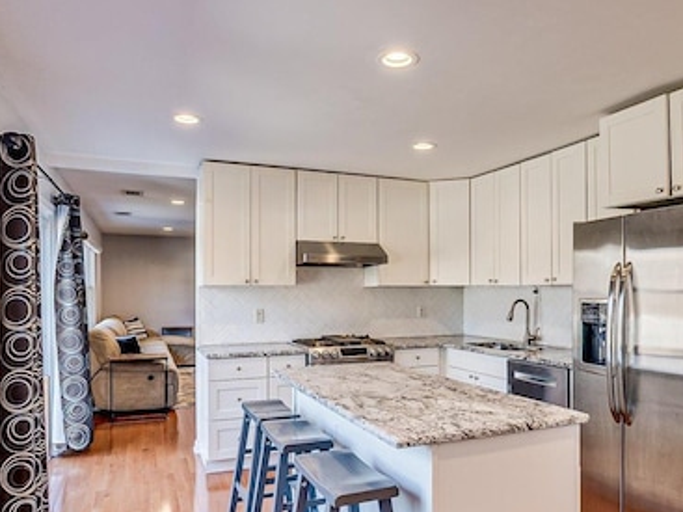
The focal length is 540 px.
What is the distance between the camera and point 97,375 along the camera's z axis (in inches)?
234

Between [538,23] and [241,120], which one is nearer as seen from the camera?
[538,23]

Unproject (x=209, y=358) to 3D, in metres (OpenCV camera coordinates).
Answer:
(-0.98, 0.78, 4.05)

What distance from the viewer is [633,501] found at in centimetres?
252

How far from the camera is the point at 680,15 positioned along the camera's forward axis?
1.99 meters

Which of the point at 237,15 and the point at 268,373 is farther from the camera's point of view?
the point at 268,373

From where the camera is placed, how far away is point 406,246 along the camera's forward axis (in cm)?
497

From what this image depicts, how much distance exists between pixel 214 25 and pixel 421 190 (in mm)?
3134

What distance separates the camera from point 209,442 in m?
4.05

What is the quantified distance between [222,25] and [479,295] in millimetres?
3729

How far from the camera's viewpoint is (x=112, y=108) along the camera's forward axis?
324 centimetres

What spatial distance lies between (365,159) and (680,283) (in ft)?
8.25

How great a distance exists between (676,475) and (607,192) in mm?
1528

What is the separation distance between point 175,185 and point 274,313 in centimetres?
158

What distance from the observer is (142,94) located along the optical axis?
2.97 meters

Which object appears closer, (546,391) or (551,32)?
(551,32)

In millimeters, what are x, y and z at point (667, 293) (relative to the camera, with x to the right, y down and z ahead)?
(1518, 175, 2389)

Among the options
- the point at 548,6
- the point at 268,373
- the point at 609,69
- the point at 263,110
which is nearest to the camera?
the point at 548,6

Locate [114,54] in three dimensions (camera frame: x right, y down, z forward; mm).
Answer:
(-988, -875, 2499)

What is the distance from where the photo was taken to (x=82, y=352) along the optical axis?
499 cm

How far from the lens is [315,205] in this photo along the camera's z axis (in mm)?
4676

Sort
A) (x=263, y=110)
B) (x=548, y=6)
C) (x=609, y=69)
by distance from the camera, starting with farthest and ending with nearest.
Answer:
(x=263, y=110) > (x=609, y=69) > (x=548, y=6)

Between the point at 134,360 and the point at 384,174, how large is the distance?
3456 millimetres
